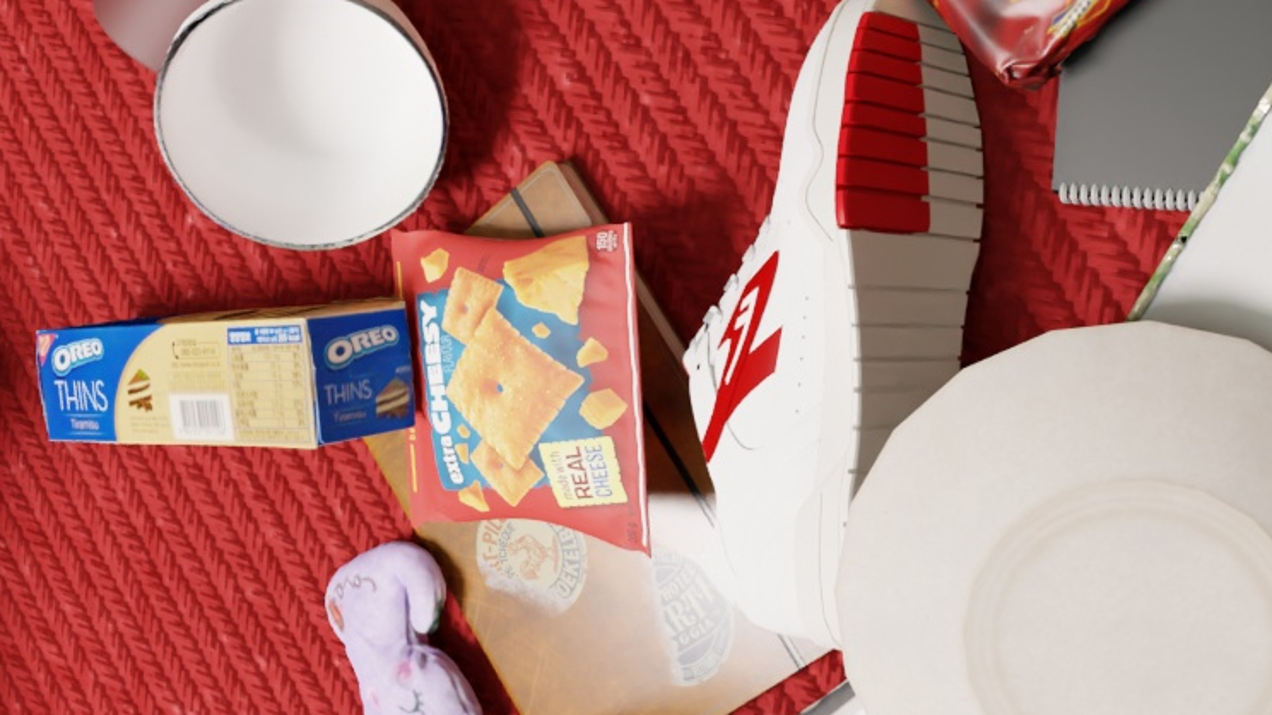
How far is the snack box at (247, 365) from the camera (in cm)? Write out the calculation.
Edges: (40, 396), (412, 365)
Physical size ≈ 16.8 cm
Apparent size = √((412 - 40)² + (396 - 365)²) = 373 px
Focal length ≈ 1570 px
Depth = focal length × physical size / apparent size = 1570 × 16.8 / 373 = 70.7 cm
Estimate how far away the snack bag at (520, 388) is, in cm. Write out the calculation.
Edges: (620, 224), (620, 548)
Physical size ≈ 13.3 cm
Apparent size = 548 - 224 = 324 px
Depth = focal length × physical size / apparent size = 1570 × 13.3 / 324 = 64.4 cm
